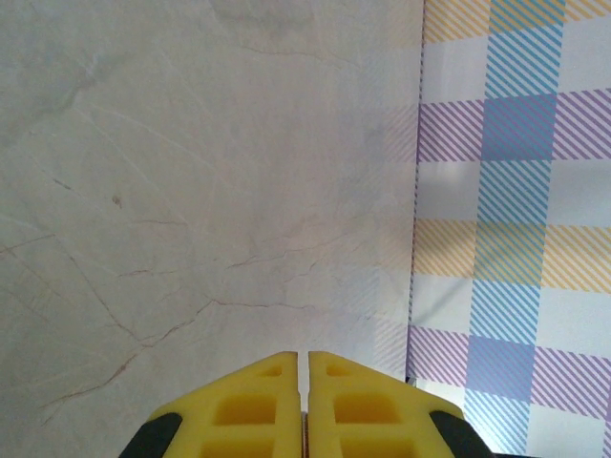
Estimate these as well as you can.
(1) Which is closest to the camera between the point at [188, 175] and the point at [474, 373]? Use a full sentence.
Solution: Of the point at [188, 175] and the point at [474, 373], the camera is closer to the point at [188, 175].
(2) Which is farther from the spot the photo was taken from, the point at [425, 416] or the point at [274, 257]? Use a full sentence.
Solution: Between the point at [425, 416] and the point at [274, 257], the one lying at greater depth is the point at [274, 257].
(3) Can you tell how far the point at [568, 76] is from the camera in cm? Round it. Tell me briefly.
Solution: The depth of the point at [568, 76] is 49 centimetres.
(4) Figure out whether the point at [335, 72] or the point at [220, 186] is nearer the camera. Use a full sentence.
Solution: Comparing how far the point at [220, 186] and the point at [335, 72] are from the camera, the nearer is the point at [220, 186].
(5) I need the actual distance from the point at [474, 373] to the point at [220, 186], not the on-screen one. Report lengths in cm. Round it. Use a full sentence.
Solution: A straight line from the point at [474, 373] to the point at [220, 186] would be 57 centimetres long.
